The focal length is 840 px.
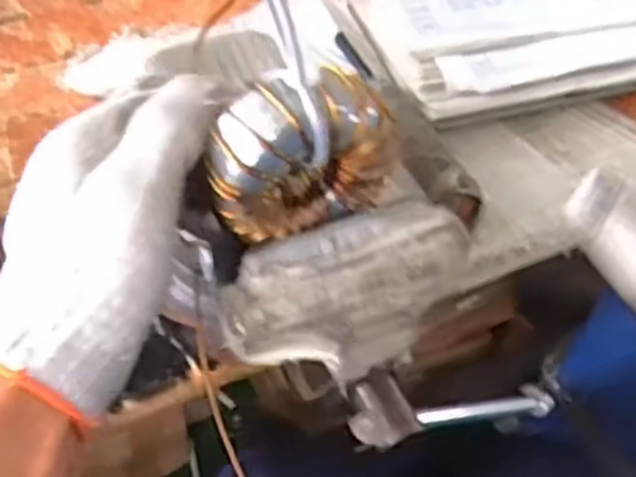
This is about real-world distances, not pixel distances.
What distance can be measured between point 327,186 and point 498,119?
0.881 feet

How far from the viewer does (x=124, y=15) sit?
0.622m

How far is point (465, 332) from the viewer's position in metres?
1.140

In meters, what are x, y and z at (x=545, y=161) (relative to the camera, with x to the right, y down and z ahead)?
(0.151, -0.051, 0.561)

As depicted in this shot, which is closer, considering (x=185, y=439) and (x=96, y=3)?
(x=96, y=3)

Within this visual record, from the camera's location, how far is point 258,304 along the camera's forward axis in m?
0.325

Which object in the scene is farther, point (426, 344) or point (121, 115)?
point (426, 344)

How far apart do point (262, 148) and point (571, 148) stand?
32.3 cm

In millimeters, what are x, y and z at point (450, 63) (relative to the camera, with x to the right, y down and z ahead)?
(90, -119, 574)

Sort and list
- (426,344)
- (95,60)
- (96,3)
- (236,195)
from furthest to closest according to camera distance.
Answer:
(426,344), (96,3), (95,60), (236,195)

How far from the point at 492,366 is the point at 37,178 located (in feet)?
3.142

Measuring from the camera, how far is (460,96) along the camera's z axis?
56.0 cm

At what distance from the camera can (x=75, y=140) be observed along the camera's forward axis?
31.5 cm

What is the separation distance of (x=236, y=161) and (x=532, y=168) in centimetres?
30.3

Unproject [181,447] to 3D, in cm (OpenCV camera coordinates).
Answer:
(-19.0, 29.1, 116.9)

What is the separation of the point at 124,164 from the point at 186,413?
895 millimetres

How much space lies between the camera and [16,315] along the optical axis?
0.964ft

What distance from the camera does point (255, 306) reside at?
1.067 feet

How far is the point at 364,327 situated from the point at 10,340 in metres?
0.135

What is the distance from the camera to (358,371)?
0.351 m

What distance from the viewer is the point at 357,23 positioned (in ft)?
2.054

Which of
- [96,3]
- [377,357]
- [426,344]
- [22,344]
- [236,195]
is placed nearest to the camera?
[22,344]
